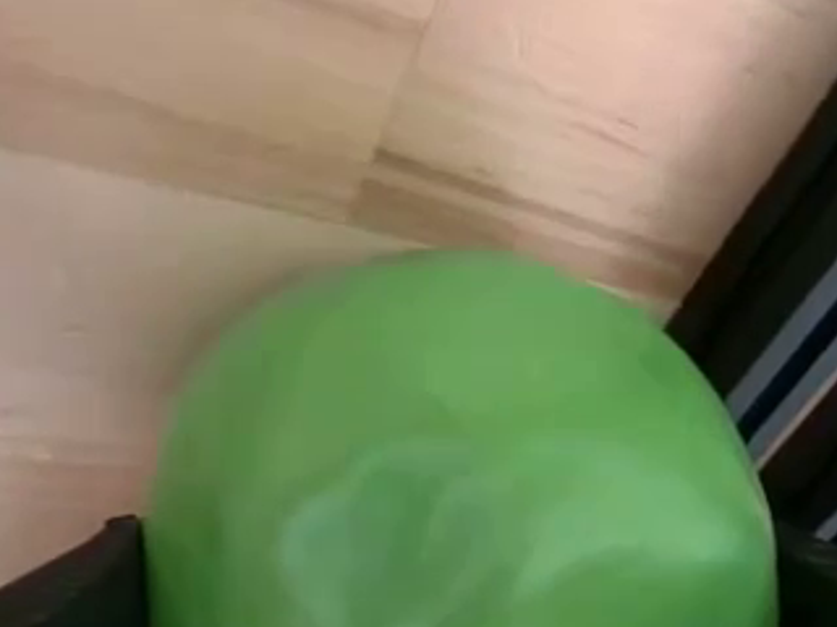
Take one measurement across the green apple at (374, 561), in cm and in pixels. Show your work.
Actual span ≈ 6.8 cm
Opposite edges: (147, 561), (775, 561)
Span in pixels = 775 - 147 = 628 px
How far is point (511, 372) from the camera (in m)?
0.082
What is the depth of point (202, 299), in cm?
12.4
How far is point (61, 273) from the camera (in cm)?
11.5
